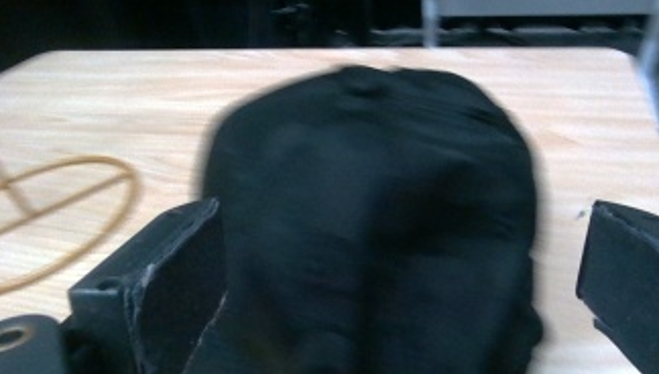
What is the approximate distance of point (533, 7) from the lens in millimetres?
1390

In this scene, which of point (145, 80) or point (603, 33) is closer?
point (145, 80)

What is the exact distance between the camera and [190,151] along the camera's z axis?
0.414 meters

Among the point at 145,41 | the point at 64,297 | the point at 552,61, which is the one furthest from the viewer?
the point at 145,41

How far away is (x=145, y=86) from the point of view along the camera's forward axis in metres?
0.553

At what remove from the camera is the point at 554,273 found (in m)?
0.239

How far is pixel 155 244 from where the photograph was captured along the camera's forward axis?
0.075m

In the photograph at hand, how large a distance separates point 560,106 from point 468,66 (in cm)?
11.8

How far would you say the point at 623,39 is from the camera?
1.655 meters

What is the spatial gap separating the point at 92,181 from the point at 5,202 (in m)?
0.072

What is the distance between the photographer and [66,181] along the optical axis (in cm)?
40.3

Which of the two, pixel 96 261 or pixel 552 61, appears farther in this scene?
pixel 552 61

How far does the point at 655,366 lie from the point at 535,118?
0.329m

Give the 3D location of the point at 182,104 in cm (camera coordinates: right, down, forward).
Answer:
(-16.0, -9.0, 49.6)

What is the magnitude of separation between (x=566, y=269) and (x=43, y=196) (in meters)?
0.408

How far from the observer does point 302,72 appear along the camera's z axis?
0.517m

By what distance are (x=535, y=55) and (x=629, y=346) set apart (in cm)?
44.7

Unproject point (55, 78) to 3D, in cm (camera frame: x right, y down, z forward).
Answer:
(-36.8, -14.7, 62.3)

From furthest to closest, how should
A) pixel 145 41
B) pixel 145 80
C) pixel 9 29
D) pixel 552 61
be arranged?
1. pixel 145 41
2. pixel 9 29
3. pixel 145 80
4. pixel 552 61

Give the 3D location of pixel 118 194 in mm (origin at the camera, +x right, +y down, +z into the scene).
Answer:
(-172, 6, 374)

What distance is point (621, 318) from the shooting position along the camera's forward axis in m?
0.078

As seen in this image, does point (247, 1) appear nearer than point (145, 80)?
No

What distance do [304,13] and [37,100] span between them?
1356 millimetres
